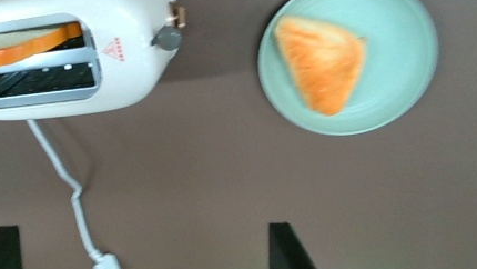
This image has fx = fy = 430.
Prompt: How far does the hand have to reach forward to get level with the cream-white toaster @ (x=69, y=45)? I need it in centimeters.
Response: 28.7 centimeters

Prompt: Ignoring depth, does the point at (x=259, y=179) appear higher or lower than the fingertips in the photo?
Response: Higher

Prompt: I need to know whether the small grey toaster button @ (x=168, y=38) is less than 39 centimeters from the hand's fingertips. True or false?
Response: True

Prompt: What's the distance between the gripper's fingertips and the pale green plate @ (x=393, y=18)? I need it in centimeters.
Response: 44.9 centimeters

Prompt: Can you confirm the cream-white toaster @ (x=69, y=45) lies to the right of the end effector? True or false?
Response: False

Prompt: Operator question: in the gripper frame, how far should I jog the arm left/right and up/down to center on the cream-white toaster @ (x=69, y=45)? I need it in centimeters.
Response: Left: 9.9 centimeters; up: 4.6 centimeters

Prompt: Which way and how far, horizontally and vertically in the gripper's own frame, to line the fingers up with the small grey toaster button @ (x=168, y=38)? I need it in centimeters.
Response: Right: 0.1 centimeters; up: 5.3 centimeters

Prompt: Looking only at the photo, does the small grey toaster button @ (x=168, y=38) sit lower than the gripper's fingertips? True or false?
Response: False

